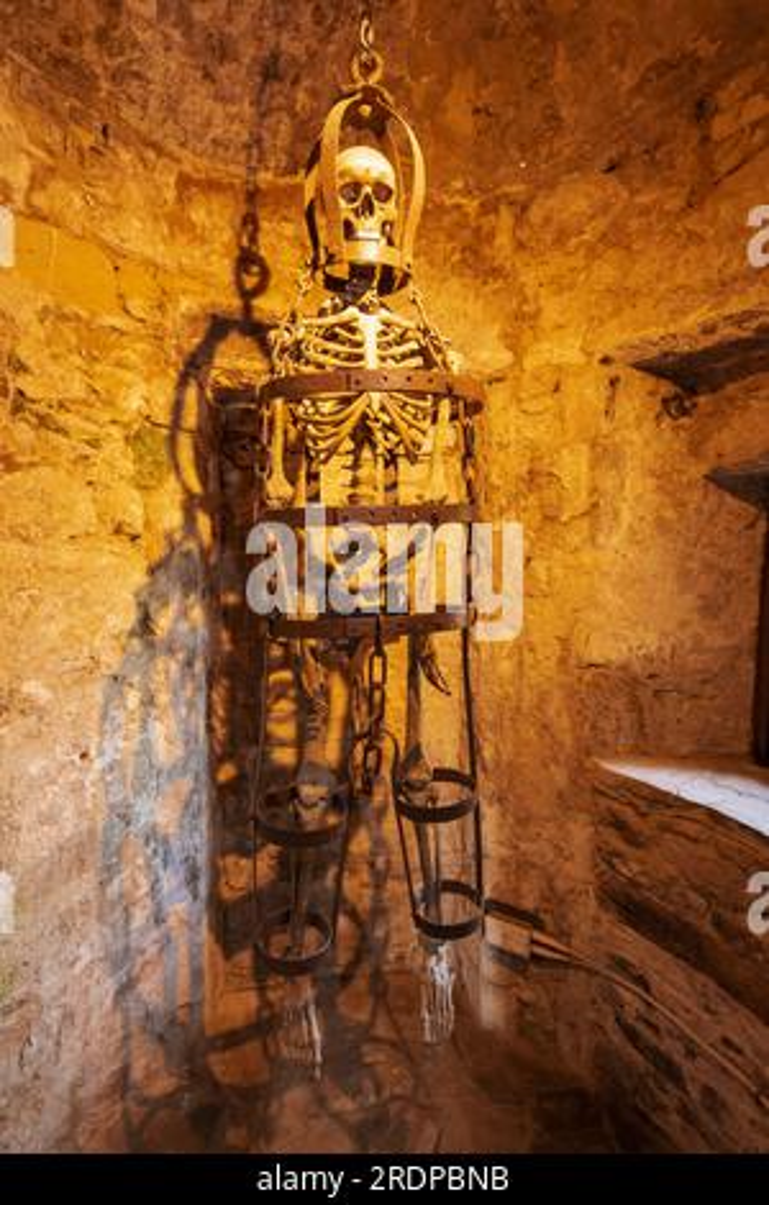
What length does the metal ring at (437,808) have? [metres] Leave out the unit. 0.14
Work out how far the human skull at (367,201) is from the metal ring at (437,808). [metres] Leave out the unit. 1.08
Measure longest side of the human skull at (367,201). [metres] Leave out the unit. 0.20
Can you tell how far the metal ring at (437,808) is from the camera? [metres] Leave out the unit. 1.32
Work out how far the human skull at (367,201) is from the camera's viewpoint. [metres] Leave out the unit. 1.34
